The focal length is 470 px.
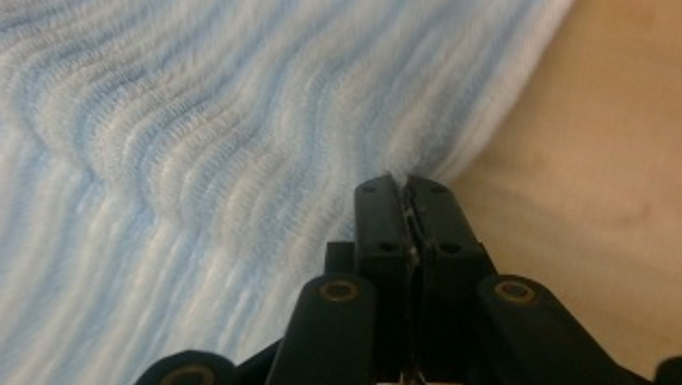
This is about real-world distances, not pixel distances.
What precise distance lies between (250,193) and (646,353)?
0.396 feet

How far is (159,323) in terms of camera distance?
13.3cm

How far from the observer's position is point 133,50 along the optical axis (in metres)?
0.159

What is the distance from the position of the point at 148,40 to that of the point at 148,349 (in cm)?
10.0

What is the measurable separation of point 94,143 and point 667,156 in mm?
175

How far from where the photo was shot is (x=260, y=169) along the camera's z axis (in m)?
0.137

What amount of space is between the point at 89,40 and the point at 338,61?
8.7cm

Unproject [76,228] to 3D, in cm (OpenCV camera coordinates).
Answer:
(-8.2, 1.1, 14.7)

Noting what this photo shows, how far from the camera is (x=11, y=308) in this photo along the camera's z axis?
0.146m

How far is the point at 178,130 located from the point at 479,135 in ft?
0.294

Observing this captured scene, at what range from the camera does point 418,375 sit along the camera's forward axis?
0.082 meters

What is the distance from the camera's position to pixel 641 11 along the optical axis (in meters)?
0.150

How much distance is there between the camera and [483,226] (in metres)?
0.141

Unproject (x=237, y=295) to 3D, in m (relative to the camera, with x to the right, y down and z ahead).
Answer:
(-0.029, 0.028, 0.131)

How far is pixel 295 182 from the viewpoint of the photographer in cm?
13.5

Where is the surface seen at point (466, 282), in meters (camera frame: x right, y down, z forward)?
(0.021, 0.015, 0.077)

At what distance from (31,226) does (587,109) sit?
0.590 ft

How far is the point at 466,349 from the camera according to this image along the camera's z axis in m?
0.077
